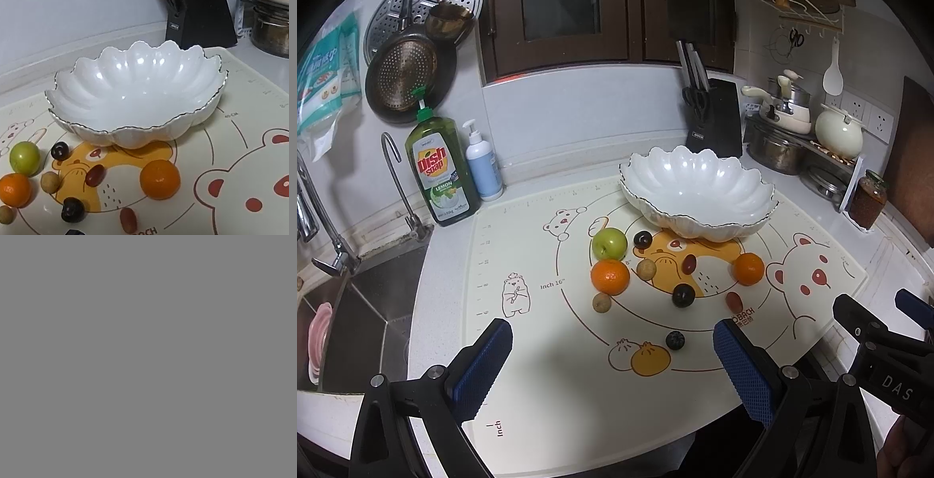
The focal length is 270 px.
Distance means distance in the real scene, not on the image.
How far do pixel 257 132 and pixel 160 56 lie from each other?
24.2 cm

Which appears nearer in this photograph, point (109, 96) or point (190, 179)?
point (190, 179)

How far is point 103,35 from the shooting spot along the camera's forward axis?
64.9 centimetres

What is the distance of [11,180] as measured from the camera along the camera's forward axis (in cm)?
29.9

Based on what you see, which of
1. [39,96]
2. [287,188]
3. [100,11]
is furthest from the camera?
[100,11]

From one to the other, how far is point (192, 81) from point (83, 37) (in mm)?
322

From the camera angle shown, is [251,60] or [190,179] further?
[251,60]

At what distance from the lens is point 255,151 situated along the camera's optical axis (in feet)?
1.11

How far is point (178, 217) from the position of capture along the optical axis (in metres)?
0.27

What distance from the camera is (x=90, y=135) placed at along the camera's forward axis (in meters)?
0.32

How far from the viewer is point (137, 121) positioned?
0.42 m

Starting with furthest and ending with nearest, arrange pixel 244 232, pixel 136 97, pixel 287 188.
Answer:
pixel 136 97 → pixel 287 188 → pixel 244 232

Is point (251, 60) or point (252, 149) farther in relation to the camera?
point (251, 60)

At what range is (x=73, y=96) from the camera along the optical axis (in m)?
0.46

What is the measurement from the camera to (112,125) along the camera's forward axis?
1.363 ft

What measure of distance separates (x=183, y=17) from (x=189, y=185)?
1.332 ft

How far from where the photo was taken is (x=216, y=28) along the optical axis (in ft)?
1.98

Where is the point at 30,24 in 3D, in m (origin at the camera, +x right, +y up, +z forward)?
(-0.279, 0.224, 0.569)

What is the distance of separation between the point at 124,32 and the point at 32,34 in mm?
234

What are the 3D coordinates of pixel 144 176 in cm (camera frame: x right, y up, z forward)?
(-0.1, -6.4, 29.0)

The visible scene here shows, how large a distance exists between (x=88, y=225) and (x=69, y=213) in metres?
0.03

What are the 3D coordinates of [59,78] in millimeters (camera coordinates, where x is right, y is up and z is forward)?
(-149, 69, 448)

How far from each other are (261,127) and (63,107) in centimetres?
31.4
